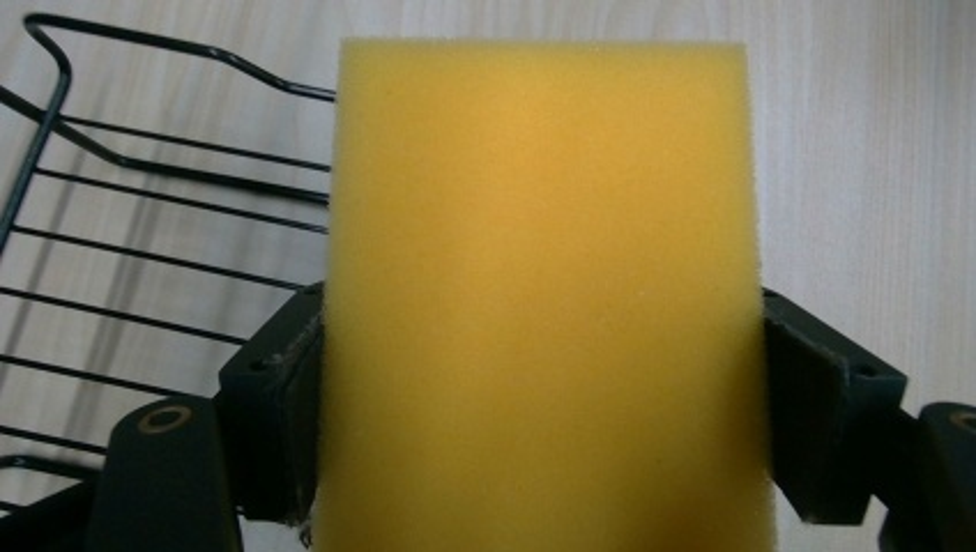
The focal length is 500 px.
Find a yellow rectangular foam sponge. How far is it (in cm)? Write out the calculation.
Position in the image: (544, 415)
Endpoints: (328, 295), (758, 295)
Size in the image = 758 − 328 = 430 px
Actual size ≈ 6.8 cm
Depth = focal length × actual size / size in the image = 500 × 6.8 / 430 = 7.9 cm
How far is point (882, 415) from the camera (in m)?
0.07
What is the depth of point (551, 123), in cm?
7.6
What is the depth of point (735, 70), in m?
0.08
